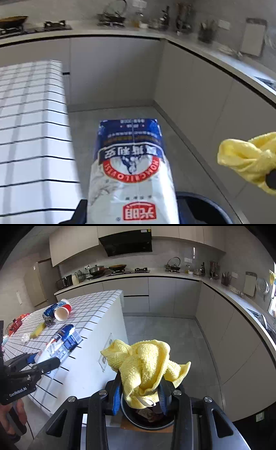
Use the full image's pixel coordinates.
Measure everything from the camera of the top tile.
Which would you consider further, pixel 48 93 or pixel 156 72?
pixel 156 72

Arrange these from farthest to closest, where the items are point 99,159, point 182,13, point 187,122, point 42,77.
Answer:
point 182,13 > point 187,122 > point 42,77 > point 99,159

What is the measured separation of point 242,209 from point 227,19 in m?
1.718

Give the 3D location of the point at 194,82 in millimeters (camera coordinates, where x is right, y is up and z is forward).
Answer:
(435, 239, 1474)

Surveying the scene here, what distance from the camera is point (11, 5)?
1.498 metres

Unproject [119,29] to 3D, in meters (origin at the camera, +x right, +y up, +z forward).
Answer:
(-0.157, 0.769, 1.695)

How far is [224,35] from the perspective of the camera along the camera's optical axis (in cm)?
177.9

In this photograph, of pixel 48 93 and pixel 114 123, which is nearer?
pixel 114 123

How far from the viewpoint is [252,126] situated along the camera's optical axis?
99.6cm

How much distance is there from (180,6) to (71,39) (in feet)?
4.476

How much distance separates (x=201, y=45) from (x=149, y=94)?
0.760 m

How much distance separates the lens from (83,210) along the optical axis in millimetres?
91

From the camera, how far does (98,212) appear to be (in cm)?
8.4

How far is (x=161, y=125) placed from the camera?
1.883m

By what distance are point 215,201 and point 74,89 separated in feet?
4.919

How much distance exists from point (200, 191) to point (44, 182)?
128.7cm

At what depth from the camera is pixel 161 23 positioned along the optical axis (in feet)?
6.604

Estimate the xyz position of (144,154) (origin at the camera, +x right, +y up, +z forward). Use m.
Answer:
(0.004, -0.025, 0.113)

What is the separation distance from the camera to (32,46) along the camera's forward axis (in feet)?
4.523

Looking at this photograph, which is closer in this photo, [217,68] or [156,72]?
[217,68]

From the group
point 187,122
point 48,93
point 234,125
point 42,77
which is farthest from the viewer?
point 187,122

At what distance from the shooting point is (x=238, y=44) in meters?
1.629

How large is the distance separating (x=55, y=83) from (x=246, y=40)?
5.623 feet
